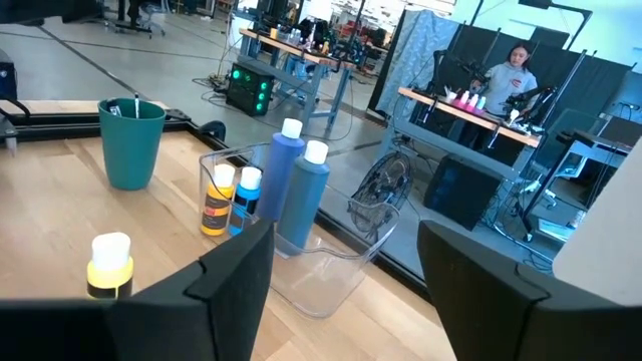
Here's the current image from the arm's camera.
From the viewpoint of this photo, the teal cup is 45.6 cm away.
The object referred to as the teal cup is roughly 14.0 cm long.
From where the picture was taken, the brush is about 50.1 cm away.
